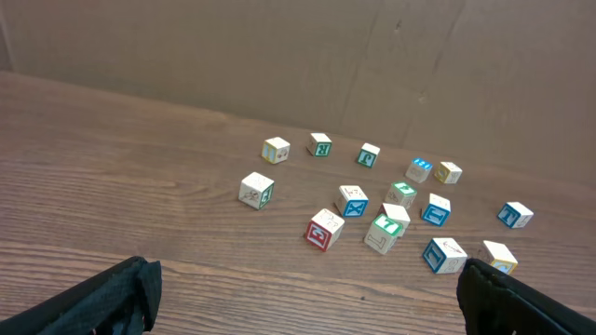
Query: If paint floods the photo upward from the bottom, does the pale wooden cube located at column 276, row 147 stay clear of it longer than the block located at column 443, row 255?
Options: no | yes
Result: yes
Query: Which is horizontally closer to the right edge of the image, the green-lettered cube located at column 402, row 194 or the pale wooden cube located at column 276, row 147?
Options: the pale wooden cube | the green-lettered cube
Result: the green-lettered cube
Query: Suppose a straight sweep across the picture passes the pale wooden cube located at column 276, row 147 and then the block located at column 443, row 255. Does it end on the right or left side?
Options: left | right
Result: right
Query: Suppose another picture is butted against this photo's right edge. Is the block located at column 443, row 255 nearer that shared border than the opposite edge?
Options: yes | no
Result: yes
